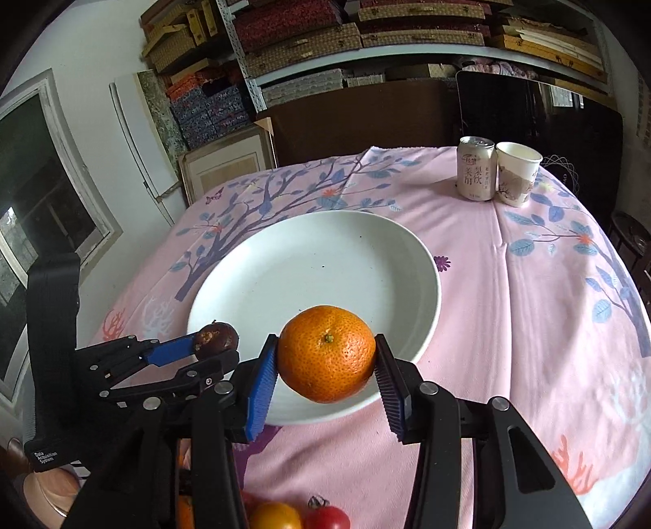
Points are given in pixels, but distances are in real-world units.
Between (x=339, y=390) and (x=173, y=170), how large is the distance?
1.635 meters

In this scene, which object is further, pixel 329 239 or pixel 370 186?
pixel 370 186

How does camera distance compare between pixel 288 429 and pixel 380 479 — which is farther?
pixel 288 429

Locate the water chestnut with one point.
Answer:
(216, 339)

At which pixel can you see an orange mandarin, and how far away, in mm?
[327,353], 95 mm

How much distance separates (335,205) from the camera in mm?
395

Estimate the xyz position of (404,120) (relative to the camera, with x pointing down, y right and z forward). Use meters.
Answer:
(-0.659, 0.325, 0.870)

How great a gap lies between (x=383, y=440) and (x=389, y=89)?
112.1cm

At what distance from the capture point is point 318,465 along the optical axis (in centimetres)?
14.8

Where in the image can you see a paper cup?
[517,173]

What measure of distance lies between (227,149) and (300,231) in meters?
1.103

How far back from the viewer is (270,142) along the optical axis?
3.384ft

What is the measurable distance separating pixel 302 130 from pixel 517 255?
1082 millimetres

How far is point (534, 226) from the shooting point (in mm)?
243

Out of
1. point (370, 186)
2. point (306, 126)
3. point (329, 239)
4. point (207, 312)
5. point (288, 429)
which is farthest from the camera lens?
point (306, 126)

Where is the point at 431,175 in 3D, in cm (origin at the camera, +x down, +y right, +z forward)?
(-18.1, 18.4, 39.3)

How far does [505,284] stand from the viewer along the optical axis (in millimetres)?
209

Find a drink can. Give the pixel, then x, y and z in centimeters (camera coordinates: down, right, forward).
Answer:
(475, 169), at (-15.2, 20.8, 28.3)

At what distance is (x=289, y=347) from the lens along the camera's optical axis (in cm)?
10.0

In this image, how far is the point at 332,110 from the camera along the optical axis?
3.043ft

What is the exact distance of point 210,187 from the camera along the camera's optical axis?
1236mm
